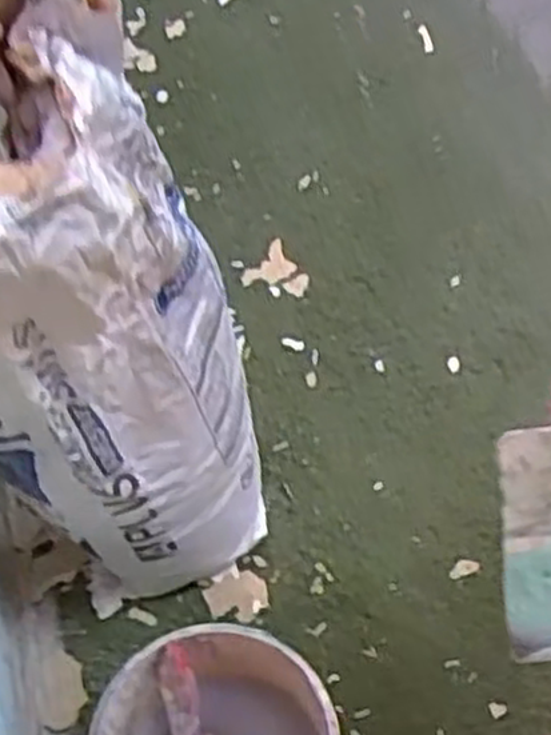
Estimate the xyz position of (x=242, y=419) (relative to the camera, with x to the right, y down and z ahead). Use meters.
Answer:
(-0.027, 0.043, 0.797)

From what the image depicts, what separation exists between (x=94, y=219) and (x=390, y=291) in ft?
1.95

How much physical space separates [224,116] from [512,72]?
0.36 m

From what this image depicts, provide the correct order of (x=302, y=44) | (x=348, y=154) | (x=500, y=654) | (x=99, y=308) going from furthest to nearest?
(x=302, y=44), (x=348, y=154), (x=500, y=654), (x=99, y=308)

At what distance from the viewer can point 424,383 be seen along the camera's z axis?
0.98 meters

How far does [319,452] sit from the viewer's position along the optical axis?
0.95 metres

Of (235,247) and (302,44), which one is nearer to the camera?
(235,247)

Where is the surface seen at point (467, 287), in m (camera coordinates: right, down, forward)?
(0.202, -0.083, 1.039)

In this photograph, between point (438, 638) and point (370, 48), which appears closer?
point (438, 638)

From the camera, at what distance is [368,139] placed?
119.2 centimetres

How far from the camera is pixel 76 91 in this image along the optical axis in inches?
20.07

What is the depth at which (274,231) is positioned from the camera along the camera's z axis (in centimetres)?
111.9

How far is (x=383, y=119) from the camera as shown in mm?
1208

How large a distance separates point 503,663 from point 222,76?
0.82m

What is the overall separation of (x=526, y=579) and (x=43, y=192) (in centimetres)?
28.7

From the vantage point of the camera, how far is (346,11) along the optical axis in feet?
4.34

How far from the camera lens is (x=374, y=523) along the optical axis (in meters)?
0.90

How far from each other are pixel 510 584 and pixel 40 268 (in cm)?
27.1

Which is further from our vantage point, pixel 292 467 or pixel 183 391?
pixel 292 467

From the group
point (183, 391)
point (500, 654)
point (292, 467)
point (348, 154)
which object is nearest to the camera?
point (183, 391)

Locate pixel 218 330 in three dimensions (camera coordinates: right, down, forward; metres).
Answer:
(-0.042, -0.027, 0.719)

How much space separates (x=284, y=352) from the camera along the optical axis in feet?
3.34

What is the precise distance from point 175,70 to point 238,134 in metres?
0.15
